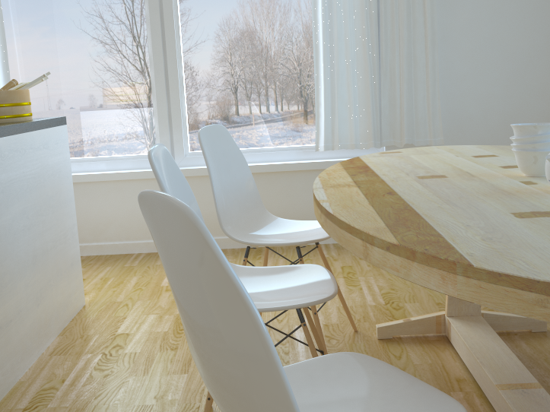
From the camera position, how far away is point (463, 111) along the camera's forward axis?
4.23 metres

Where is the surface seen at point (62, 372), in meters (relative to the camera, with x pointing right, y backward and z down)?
(-0.82, -2.58, 0.64)

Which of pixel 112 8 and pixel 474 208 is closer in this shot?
pixel 474 208

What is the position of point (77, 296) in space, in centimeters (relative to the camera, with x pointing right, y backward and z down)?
(-97, -328, 44)

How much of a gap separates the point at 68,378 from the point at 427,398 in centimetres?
169

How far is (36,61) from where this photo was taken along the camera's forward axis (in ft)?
14.1

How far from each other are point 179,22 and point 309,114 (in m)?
1.01

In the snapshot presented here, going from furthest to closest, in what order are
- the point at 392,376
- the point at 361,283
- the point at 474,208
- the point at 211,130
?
the point at 361,283, the point at 211,130, the point at 474,208, the point at 392,376

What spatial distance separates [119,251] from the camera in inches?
173

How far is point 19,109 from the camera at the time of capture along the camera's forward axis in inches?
115

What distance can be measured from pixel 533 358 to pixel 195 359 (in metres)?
1.71

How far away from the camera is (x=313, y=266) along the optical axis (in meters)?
2.12

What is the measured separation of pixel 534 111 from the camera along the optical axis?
4.23 m

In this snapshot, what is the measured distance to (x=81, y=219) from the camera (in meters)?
4.38

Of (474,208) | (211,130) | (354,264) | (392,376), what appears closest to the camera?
(392,376)

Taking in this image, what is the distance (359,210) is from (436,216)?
198 millimetres

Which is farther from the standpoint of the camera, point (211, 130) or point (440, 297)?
point (440, 297)

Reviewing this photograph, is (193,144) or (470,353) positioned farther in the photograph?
(193,144)

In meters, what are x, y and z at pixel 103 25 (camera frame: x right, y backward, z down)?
(-1.09, -4.24, -1.15)

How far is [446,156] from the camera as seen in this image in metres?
2.64

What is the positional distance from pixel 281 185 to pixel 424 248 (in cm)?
306

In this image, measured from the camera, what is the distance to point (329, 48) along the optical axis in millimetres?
4116

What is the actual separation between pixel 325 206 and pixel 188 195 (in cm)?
50
